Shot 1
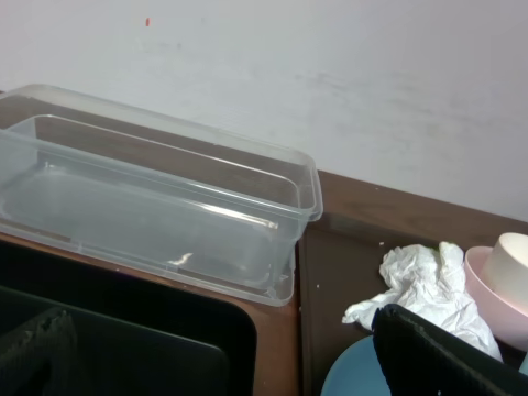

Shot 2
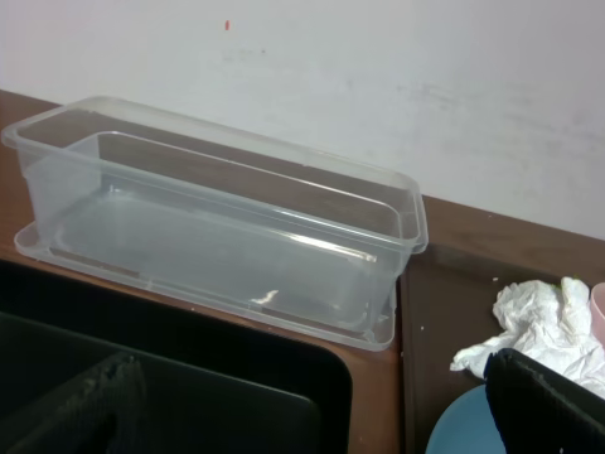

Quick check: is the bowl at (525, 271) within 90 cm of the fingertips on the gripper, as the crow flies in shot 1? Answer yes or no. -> Yes.
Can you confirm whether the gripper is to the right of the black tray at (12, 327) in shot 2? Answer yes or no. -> Yes.
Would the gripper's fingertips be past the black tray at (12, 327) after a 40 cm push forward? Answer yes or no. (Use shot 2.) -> Yes.
